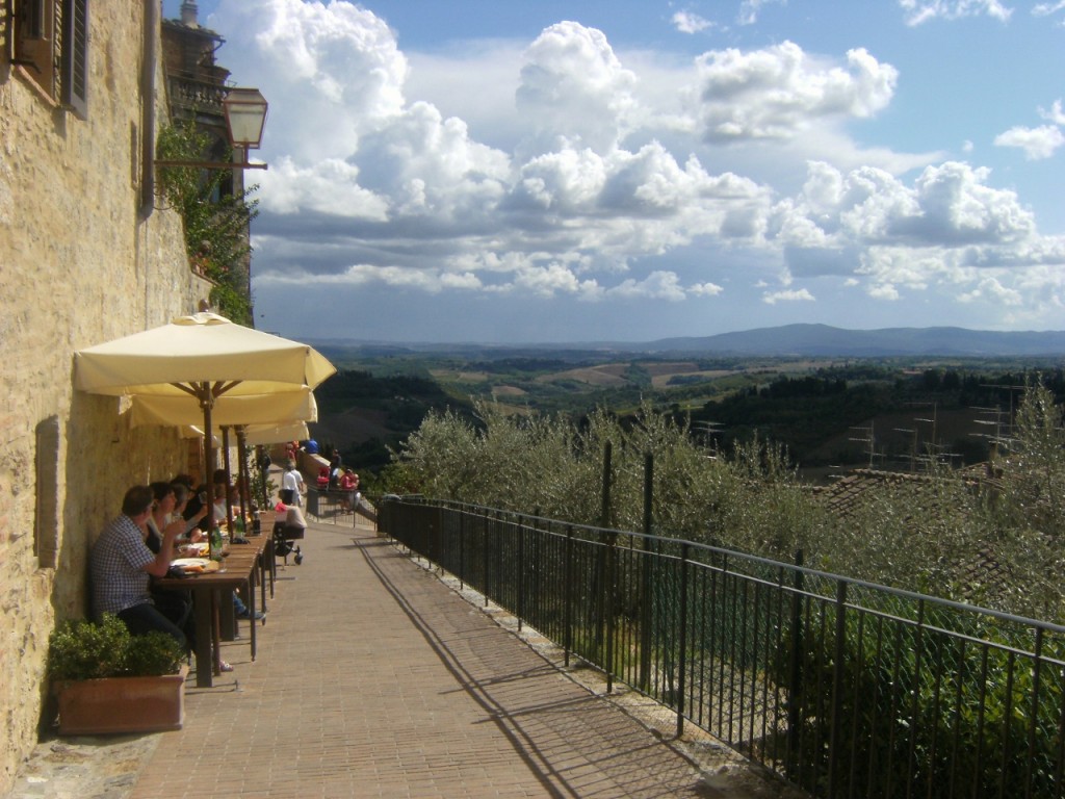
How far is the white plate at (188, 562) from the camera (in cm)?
789.1
